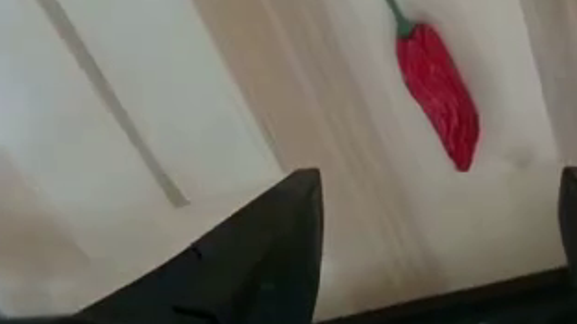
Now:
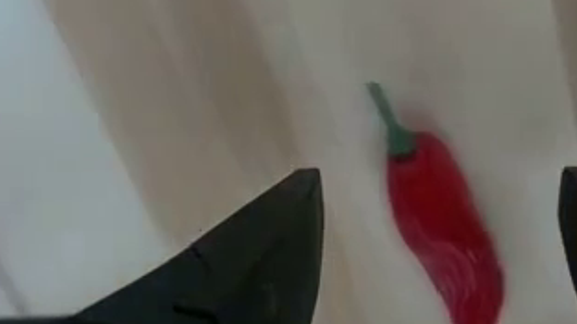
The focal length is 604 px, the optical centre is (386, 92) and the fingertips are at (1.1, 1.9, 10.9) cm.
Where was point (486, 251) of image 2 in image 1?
[466, 102]
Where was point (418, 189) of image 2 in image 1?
[419, 60]
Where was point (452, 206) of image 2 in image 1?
[441, 71]
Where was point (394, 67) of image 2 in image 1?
out of view
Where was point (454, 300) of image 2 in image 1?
[445, 136]
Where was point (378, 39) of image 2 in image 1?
out of view
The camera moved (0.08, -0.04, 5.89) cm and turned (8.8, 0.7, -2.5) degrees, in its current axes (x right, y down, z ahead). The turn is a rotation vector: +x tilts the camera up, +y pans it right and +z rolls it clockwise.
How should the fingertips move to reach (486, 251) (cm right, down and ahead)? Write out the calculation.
Same point in image 1: (466, 102)
Lens distortion: small
Corrected for the turn = (466, 102) rotated by (-8.8, -0.7, 2.5) degrees = (457, 199)
Shift in y = 199 − 251 = -52 px
Pixels from centre = 199 − 92 = 107 px
Depth = (focal length × move down − pixels from centre × move ahead) / shift = (604 × (-0.04) − 107 × 5.89) / (-52) = (-24.16 − 630.23) / (-52) = -654.39 / (-52) = 12.6 cm
Right of the camera = (x − centre x) × depth / focal length = (486 − 386) × 12.6 / 604 = 2.1 cm
Down from the camera = (y − centre y) × depth / focal length = (251 − 92) × 12.6 / 604 = 3.3 cm
Offset = (right, down, depth) − fingertips = (2.1, 3.3, 12.6) − (1.1, 1.9, 10.9) = (1.0, 1.4, 1.7) cm
Between the fingers? no
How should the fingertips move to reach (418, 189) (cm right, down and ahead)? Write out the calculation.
Same point in image 1: (419, 60)
Lens distortion: small
Corrected for the turn = (419, 60) rotated by (-8.8, -0.7, 2.5) degrees = (411, 154)
Shift in y = 154 − 189 = -35 px
Pixels from centre = 154 − 92 = 62 px
Depth = (focal length × move down − pixels from centre × move ahead) / shift = (604 × (-0.04) − 62 × 5.89) / (-35) = (-24.16 − 365.18) / (-35) = -389.34 / (-35) = 11.1 cm
Right of the camera = (x − centre x) × depth / focal length = (418 − 386) × 11.1 / 604 = 0.6 cm
Down from the camera = (y − centre y) × depth / focal length = (189 − 92) × 11.1 / 604 = 1.8 cm
Offset = (right, down, depth) − fingertips = (0.6, 1.8, 11.1) − (1.1, 1.9, 10.9) = (-0.5, -0.1, 0.2) cm
Between the fingers? yes
